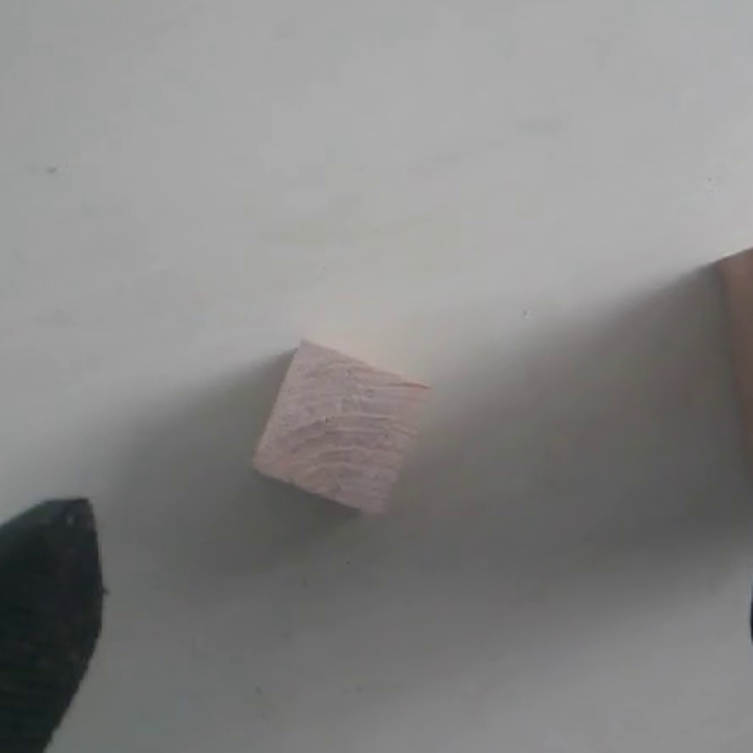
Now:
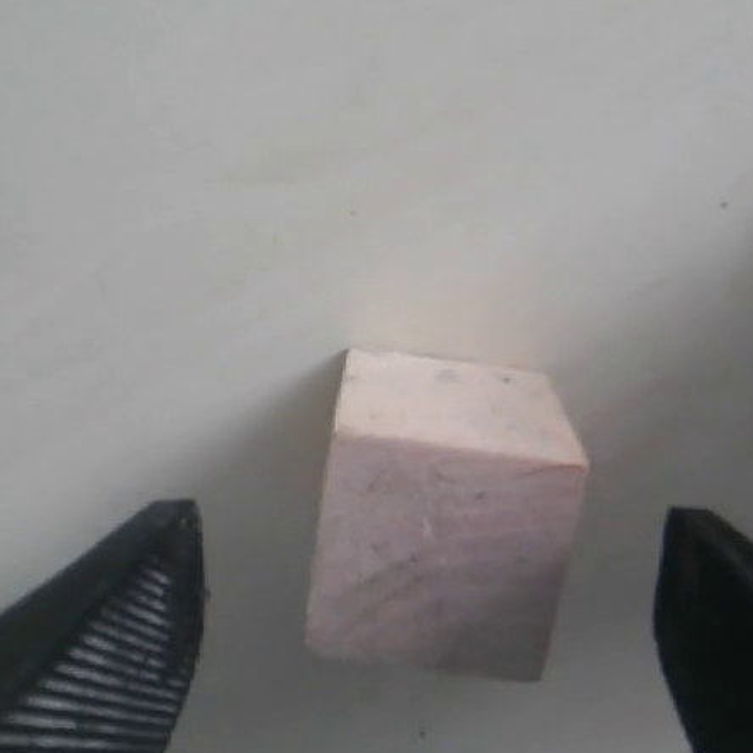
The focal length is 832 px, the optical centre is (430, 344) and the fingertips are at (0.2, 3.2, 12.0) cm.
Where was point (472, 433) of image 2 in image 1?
[372, 360]
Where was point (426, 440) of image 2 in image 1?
[347, 354]
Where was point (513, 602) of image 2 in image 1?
[376, 460]
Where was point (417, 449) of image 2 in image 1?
[342, 358]
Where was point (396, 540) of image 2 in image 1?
[320, 407]
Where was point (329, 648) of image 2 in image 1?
[269, 468]
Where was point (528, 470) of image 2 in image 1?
[398, 383]
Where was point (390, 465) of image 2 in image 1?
[326, 363]
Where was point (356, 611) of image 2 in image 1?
[289, 447]
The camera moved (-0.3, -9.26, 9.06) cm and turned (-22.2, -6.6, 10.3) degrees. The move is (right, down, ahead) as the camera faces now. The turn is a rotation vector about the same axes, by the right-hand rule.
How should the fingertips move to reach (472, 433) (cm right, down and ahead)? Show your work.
Same point in image 1: (372, 360)
Lens distortion: small
Without the rotation = (372, 360) rotated by (22.2, 6.6, -10.3) degrees = (441, 27)
Shift in y = 27 - 433 = -406 px
Pixels from centre = 27 - 344 = -317 px
Depth = (focal length · move down - pixels from centre · move ahead) / shift = (832 · (-9.26) - (-317) · 9.06) / (-406) = (-7704.32 - (-2872.02)) / (-406) = -4832.3 / (-406) = 11.9 cm
Right of the camera = (x - centre x) · depth / focal length = (472 - 430) · 11.9 / 832 = 0.6 cm
Down from the camera = (y - centre y) · depth / focal length = (433 - 344) · 11.9 / 832 = 1.3 cm
From the fingertips = (right, down, depth) - fingertips = (0.6, 1.3, 11.9) - (0.2, 3.2, 12.0) = (0.4, -1.9, -0.1) cm
Would the fingertips close on that exact spot? no
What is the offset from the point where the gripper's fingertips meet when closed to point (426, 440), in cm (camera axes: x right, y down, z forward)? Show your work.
Same point in image 1: (347, 354)
Lens distortion: small
Without the rotation = (347, 354) rotated by (22.2, 6.6, -10.3) degrees = (414, 26)
Shift in y = 26 - 440 = -414 px
Pixels from centre = 26 - 344 = -318 px
Depth = (focal length · move down - pixels from centre · move ahead) / shift = (832 · (-9.26) - (-318) · 9.06) / (-414) = (-7704.32 - (-2881.08)) / (-414) = -4823.24 / (-414) = 11.7 cm
Right of the camera = (x - centre x) · depth / focal length = (426 - 430) · 11.7 / 832 = -0.1 cm
Down from the camera = (y - centre y) · depth / focal length = (440 - 344) · 11.7 / 832 = 1.3 cm
From the fingertips = (right, down, depth) - fingertips = (-0.1, 1.3, 11.7) - (0.2, 3.2, 12.0) = (-0.3, -1.9, -0.3) cm
Would the fingertips close on that exact spot? no
